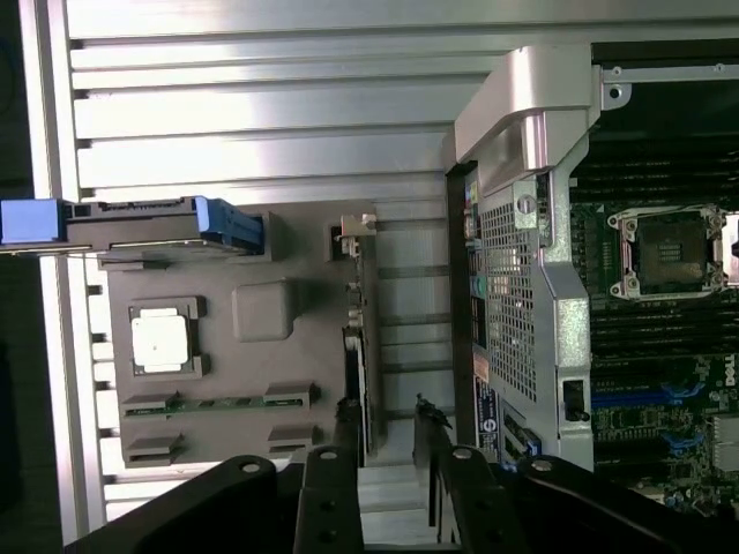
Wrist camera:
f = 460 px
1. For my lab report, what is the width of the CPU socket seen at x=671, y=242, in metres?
0.081 m
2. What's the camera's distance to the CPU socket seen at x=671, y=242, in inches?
14.3 in
